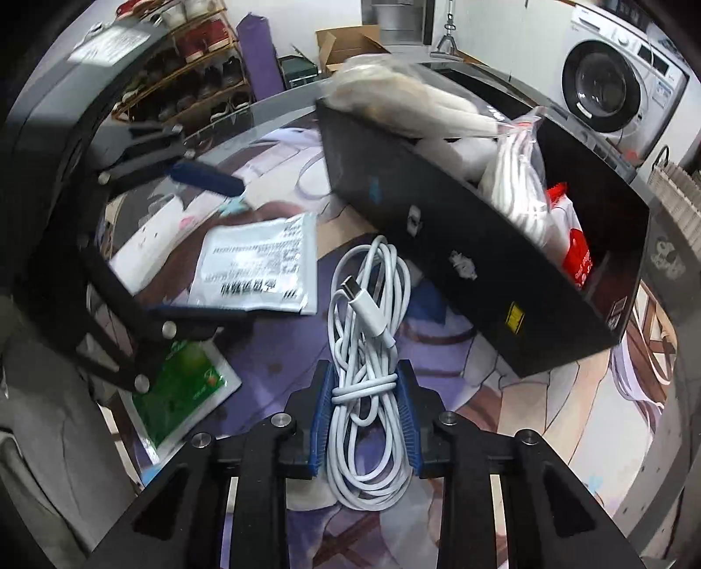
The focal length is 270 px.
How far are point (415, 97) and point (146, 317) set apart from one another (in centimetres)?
14.3

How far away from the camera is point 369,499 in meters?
0.100

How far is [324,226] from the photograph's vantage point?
6.40 inches

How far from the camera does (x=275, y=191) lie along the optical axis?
0.178 metres

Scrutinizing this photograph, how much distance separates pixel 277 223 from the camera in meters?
0.163

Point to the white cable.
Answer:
(364, 307)

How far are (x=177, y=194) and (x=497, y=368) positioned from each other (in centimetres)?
28.6

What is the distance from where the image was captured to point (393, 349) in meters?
0.115

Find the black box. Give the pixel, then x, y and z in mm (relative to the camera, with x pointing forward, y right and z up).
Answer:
(460, 245), at (104, 40, 24)

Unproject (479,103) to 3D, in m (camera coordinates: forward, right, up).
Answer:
(0.096, 0.057, 0.098)

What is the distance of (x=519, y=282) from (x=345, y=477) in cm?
10.8

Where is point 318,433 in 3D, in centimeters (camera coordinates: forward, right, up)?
(7.7, -1.4, -4.1)

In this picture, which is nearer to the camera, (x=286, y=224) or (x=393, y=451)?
(x=393, y=451)

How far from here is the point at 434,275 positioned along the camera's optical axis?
0.448ft

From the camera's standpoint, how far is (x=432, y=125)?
9.7 cm

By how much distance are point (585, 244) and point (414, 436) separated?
15.0cm

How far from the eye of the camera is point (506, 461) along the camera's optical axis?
0.062 meters

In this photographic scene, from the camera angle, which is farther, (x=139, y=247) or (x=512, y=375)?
(x=139, y=247)
